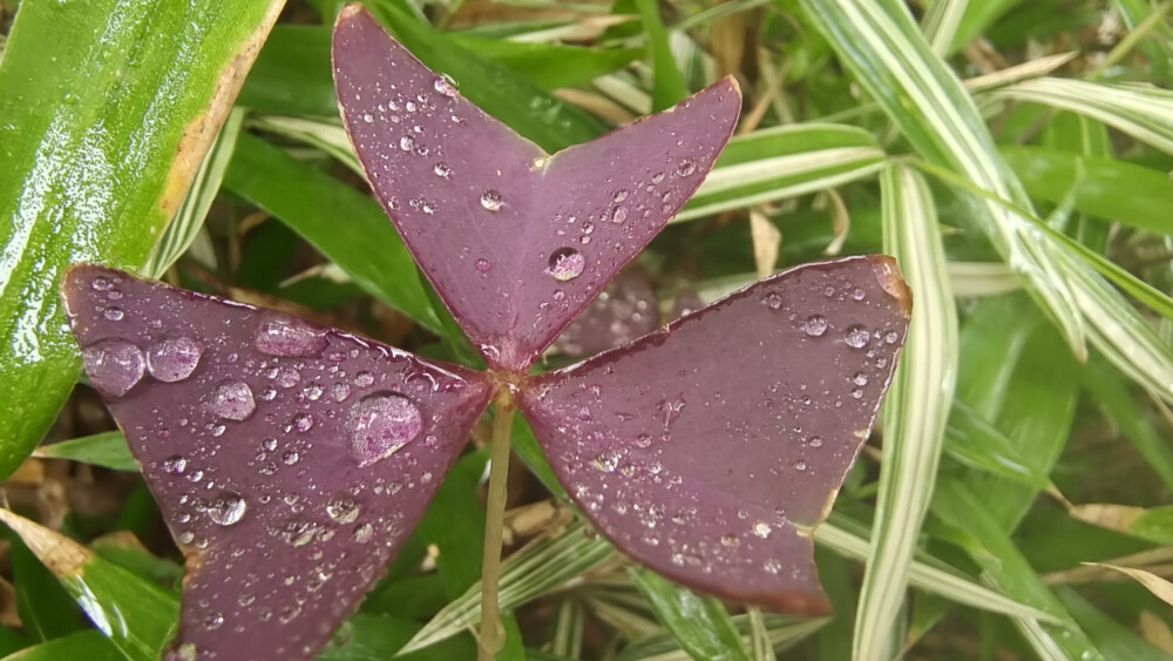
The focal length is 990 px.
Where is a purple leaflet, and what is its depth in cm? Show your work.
Location: (513, 191)
Opposite edges: (347, 132), (653, 234)
Apparent size = √((653 − 347)² + (234 − 132)²) = 323 px
Actual size ≈ 3.1 cm
Distance = focal length × actual size ÷ apparent size = 990 × 3.1 ÷ 323 = 9.5 cm
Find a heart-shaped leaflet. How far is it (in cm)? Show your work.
Location: (730, 426)
Opposite edges: (599, 528), (906, 292)
Apparent size = √((906 − 599)² + (528 − 292)²) = 387 px
Actual size ≈ 3.4 cm
Distance = focal length × actual size ÷ apparent size = 990 × 3.4 ÷ 387 = 8.7 cm
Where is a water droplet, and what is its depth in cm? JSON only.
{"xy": [381, 426], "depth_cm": 8.9}
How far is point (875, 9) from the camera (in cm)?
14.0
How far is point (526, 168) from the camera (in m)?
0.098
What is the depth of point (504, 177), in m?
0.098
